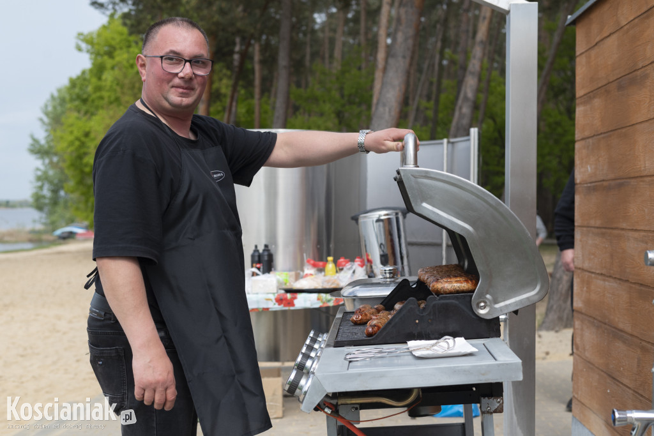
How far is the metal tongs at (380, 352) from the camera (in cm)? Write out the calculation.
Endpoints: (345, 354), (455, 342)
Real size ≈ 31.6 cm
Apparent size = √((455 − 345)² + (354 − 342)²) = 111 px
Focal length ≈ 590 px
Depth = focal length × real size / apparent size = 590 × 31.6 / 111 = 168.0 cm
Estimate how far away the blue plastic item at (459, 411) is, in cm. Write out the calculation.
Endpoints: (433, 415), (479, 415)
Real size ≈ 32.8 cm
Apparent size = 479 − 433 = 46 px
Depth = focal length × real size / apparent size = 590 × 32.8 / 46 = 420.7 cm
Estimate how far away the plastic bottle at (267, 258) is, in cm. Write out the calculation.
Endpoints: (266, 243), (267, 273)
Real size ≈ 25.5 cm
Apparent size = √((267 − 266)² + (273 − 243)²) = 30 px
Depth = focal length × real size / apparent size = 590 × 25.5 / 30 = 501.5 cm
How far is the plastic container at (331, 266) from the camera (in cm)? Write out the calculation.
Endpoints: (330, 256), (330, 275)
Real size ≈ 16.4 cm
Apparent size = 275 − 256 = 19 px
Depth = focal length × real size / apparent size = 590 × 16.4 / 19 = 509.3 cm
